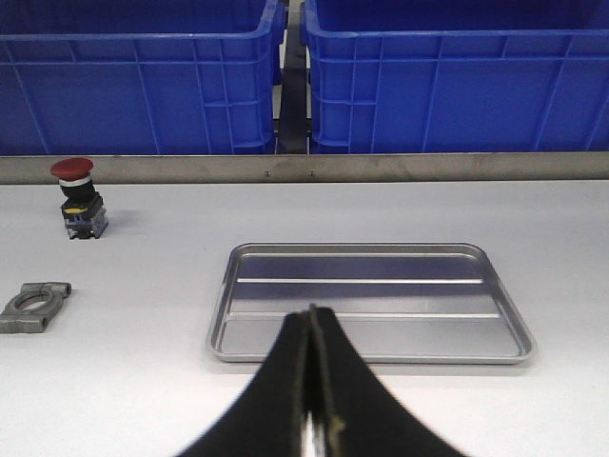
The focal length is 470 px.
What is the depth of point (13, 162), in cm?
59.2
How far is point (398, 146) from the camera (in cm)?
58.7
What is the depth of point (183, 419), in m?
0.301
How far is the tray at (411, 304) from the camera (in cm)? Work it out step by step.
Actual size ≈ 23.9 cm
Edges: (218, 301), (513, 304)
Apparent size = √((513 - 218)² + (304 - 301)²) = 295 px
Depth = focal length × actual size / apparent size = 470 × 23.9 / 295 = 38.1 cm
